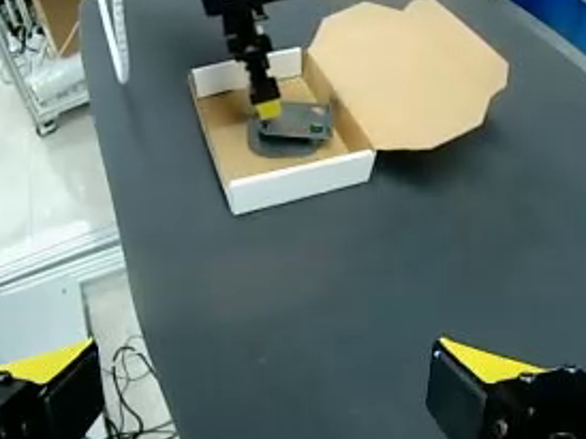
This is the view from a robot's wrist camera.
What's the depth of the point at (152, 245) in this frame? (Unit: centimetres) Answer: 40.6cm.
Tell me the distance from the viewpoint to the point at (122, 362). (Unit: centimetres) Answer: 108.7cm.
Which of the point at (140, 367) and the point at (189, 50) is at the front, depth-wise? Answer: The point at (189, 50).
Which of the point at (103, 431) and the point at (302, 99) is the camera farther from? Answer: The point at (103, 431).
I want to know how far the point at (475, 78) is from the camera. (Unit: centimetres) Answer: 43.3cm.
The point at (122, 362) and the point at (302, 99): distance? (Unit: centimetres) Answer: 89.1cm.
